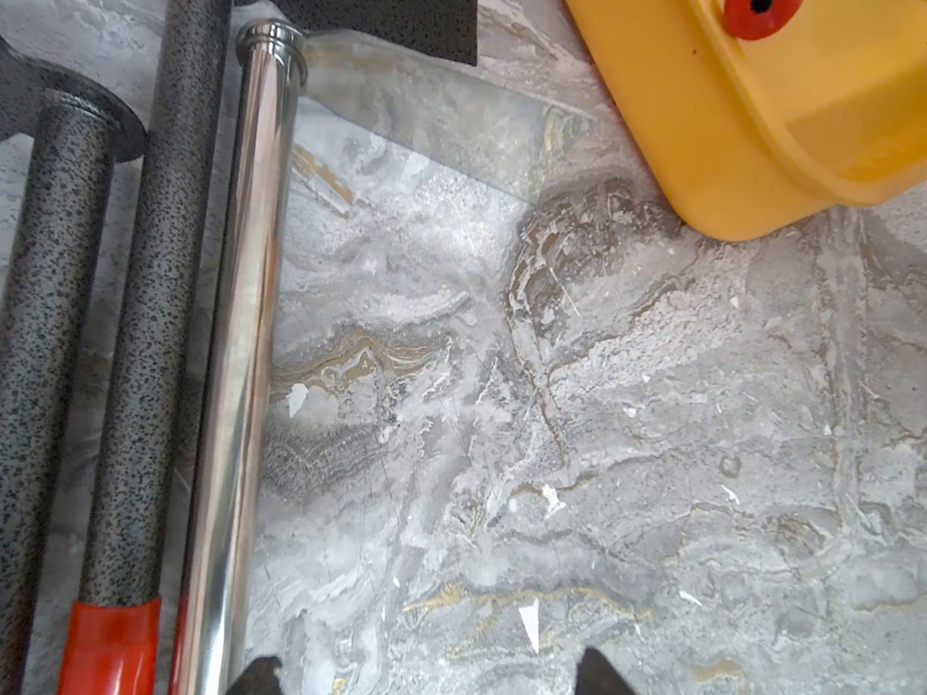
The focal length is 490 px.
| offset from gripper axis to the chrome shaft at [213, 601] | Left: 0.066 m / down: 0.034 m. |
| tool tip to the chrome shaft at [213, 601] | 0.087 m. |
